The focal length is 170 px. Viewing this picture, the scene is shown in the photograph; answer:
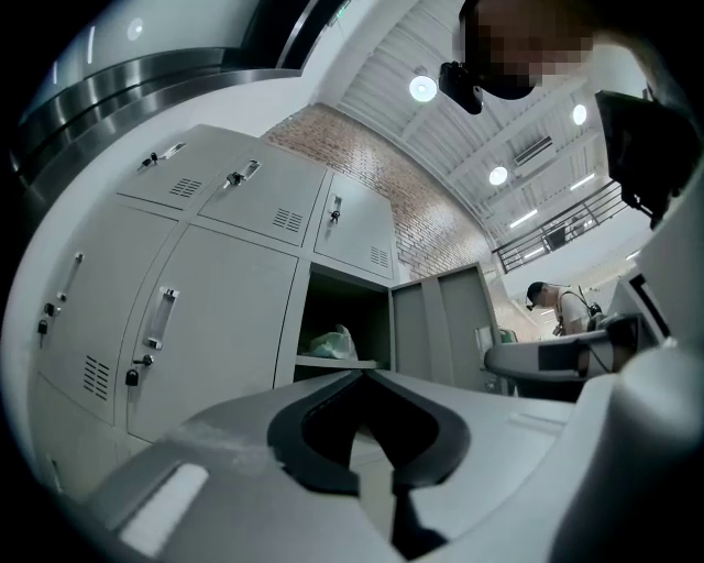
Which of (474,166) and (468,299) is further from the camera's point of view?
(474,166)

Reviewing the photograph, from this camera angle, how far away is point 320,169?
0.55 metres

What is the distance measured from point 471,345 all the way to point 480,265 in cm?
18.6

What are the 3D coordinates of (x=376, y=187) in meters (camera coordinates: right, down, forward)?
(0.230, -0.993, 1.567)

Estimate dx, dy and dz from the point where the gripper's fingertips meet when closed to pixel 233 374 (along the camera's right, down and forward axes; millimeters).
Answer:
(-207, 97, 108)

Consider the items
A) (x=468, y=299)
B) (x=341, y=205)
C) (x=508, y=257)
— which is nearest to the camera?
(x=468, y=299)

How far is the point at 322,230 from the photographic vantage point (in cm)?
43.9

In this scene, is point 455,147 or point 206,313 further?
point 455,147

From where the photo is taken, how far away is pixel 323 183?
526 millimetres

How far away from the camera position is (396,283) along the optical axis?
51.0 centimetres

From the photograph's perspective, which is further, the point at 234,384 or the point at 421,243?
the point at 421,243

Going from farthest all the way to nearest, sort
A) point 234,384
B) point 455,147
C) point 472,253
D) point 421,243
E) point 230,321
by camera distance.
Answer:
point 455,147 → point 472,253 → point 421,243 → point 230,321 → point 234,384

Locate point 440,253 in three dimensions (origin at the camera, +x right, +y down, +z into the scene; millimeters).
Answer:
(957, -334, 1712)

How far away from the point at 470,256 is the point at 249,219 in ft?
9.47

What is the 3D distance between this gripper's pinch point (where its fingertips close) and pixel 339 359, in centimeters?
30.3

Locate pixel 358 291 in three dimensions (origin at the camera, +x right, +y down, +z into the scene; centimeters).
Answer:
(1.1, 2.5, 48.4)

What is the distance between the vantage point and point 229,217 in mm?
311

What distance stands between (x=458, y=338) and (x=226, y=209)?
605 mm

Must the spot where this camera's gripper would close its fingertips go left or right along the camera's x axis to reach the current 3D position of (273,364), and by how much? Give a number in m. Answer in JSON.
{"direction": "left", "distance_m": 0.151}

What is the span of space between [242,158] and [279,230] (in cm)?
31.2

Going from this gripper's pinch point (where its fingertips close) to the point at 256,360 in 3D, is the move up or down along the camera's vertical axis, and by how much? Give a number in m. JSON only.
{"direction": "down", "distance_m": 0.079}

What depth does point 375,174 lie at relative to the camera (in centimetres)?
170.2

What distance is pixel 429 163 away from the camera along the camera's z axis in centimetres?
328.3

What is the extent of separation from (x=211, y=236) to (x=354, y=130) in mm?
3085

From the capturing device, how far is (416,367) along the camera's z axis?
35.7 cm

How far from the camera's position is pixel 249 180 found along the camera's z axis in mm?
372

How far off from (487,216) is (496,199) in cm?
58.2
